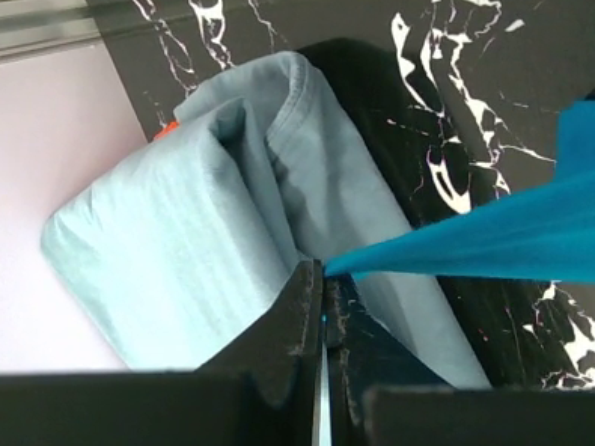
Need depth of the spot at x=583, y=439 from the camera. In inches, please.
Roughly 1.2 inches.
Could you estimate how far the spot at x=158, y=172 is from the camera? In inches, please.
Roughly 9.5 inches.
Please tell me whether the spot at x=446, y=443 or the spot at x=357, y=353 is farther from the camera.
The spot at x=357, y=353.
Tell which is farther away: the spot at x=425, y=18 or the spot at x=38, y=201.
The spot at x=38, y=201.
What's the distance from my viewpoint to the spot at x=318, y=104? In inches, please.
Roughly 8.7 inches.
